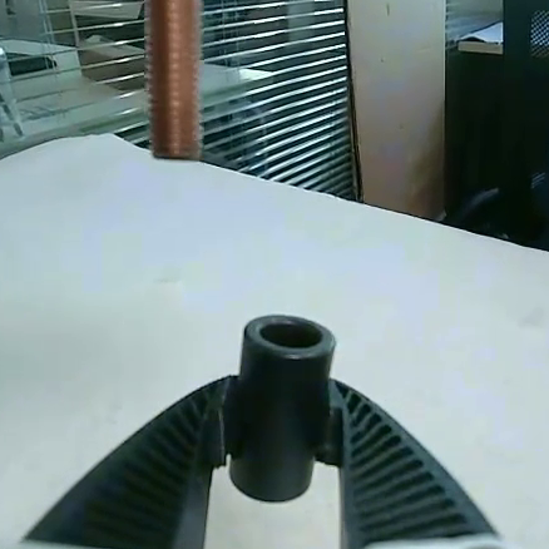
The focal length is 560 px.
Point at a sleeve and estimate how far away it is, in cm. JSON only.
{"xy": [282, 402], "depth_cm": 12.0}
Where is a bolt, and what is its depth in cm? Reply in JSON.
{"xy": [173, 75], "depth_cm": 8.9}
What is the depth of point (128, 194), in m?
0.58
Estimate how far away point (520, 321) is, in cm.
36.6
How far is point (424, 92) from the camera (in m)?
1.26
